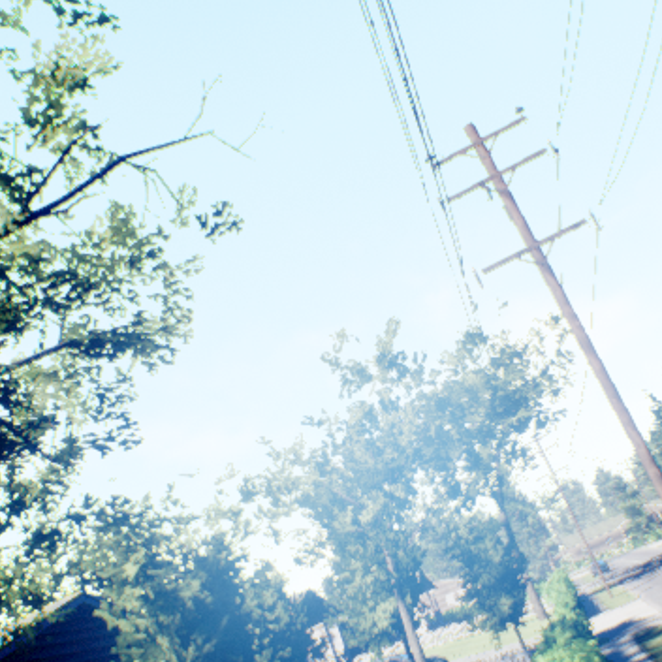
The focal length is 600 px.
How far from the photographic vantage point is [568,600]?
29790mm

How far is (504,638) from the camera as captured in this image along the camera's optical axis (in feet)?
120

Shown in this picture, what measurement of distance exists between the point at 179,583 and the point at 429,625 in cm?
5904

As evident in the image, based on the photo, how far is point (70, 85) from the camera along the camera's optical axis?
4218 mm

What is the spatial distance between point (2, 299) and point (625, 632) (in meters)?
25.0

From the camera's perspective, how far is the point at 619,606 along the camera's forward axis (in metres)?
29.5

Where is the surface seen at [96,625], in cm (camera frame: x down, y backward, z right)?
(660, -1312, -514)

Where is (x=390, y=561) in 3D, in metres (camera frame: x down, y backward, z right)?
(6.55, -16.07, 1.70)

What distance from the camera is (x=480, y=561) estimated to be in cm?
2100

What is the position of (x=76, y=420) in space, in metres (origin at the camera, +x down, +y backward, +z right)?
(0.97, -6.38, -2.56)

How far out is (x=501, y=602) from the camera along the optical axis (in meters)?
20.8

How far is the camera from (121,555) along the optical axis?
8879 mm

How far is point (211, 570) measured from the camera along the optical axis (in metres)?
8.51

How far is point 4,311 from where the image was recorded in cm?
514

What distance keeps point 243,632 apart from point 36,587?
50540mm
